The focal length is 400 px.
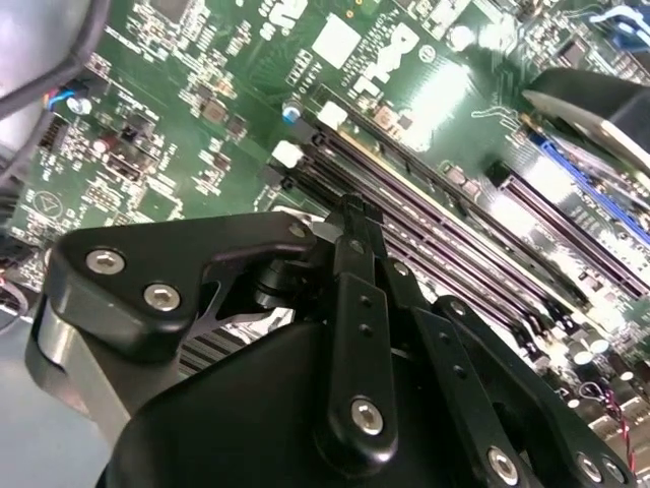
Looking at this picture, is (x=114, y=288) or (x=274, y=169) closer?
(x=114, y=288)

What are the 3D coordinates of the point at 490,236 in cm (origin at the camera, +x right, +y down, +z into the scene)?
(7.1, -0.2, 17.1)

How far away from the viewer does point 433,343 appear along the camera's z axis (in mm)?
90

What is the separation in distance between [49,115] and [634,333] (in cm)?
26.7

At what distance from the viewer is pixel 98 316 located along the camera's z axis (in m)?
0.07

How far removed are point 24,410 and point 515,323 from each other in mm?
223

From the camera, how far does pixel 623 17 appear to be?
5.10 inches

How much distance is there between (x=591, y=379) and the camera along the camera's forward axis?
7.79 inches

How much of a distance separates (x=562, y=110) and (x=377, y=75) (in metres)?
0.06

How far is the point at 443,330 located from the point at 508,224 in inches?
3.69

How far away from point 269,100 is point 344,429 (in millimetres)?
122

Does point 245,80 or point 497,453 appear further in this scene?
point 245,80

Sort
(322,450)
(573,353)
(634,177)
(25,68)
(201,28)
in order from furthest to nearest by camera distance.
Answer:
1. (573,353)
2. (25,68)
3. (201,28)
4. (634,177)
5. (322,450)

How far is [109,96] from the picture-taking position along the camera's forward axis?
150 mm

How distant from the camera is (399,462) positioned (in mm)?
67

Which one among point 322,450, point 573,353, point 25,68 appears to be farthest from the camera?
point 573,353

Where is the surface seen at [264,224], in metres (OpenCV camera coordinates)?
(-0.016, -0.005, 0.111)

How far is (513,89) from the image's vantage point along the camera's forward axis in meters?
0.14

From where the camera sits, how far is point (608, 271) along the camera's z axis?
16.8 cm

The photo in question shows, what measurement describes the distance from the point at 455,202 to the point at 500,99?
41 mm

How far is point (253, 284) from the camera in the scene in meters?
0.11

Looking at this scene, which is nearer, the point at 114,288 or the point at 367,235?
the point at 114,288

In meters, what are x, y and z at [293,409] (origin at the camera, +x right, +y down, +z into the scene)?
(-0.005, 0.029, 0.068)
